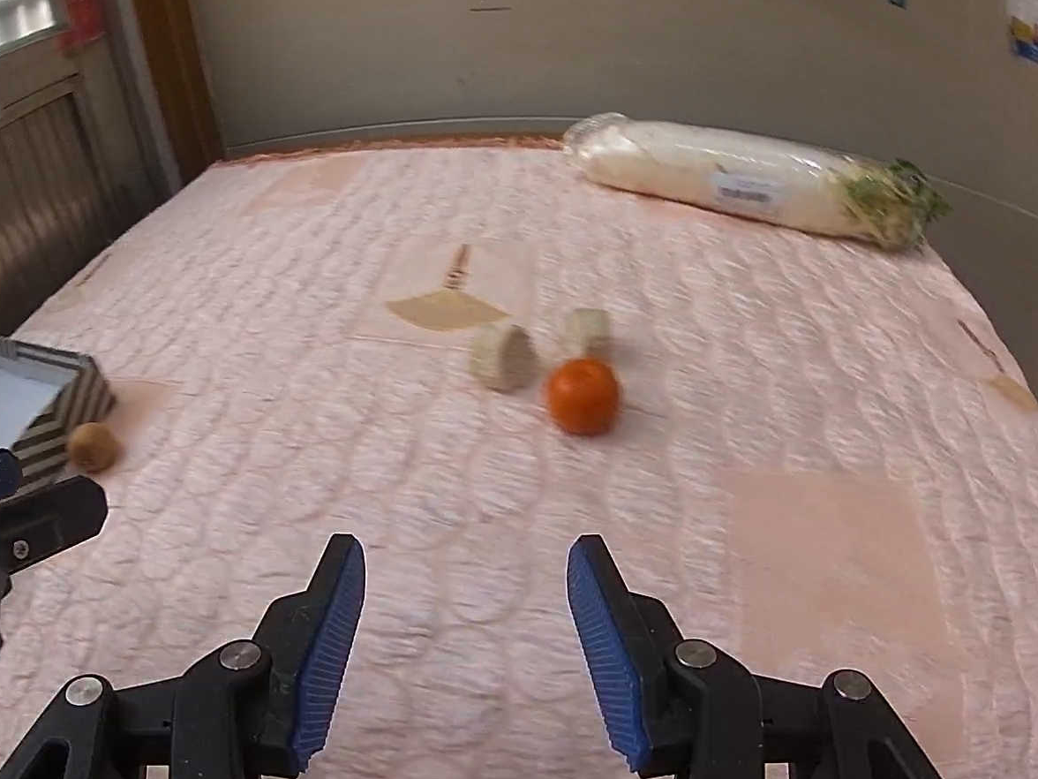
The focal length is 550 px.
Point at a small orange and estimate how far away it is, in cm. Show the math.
Position in the image: (582, 389)
Edge pixels: (582, 358), (582, 434)
Apparent size = 434 - 358 = 76 px
True size ~ 3.3 cm
Depth = focal length * true size / apparent size = 550 * 3.3 / 76 = 23.9 cm
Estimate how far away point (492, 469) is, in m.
0.231
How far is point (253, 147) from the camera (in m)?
0.775
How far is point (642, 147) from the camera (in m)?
0.380
